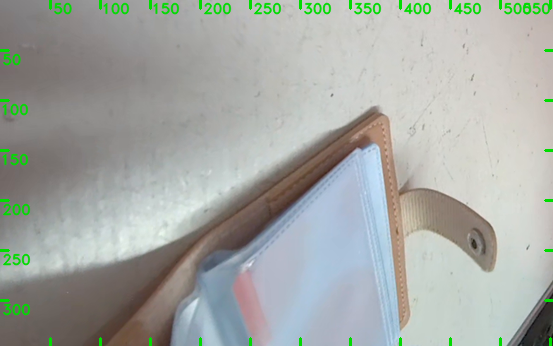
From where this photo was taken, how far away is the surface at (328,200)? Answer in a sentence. Looking through the camera, the surface at (328,200) is about 15.4 centimetres away.
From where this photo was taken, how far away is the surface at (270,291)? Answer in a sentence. The surface at (270,291) has a depth from the camera of 14.5 centimetres.
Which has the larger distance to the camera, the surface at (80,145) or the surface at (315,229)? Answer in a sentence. Between the surface at (80,145) and the surface at (315,229), the greater distance from the camera belongs to the surface at (315,229).
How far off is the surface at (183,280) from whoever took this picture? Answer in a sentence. The z-distance from the camera to the surface at (183,280) is 13.4 centimetres.
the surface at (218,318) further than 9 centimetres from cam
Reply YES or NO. YES
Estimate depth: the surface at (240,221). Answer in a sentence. In camera coordinates, the surface at (240,221) has a depth of 14.4 centimetres.
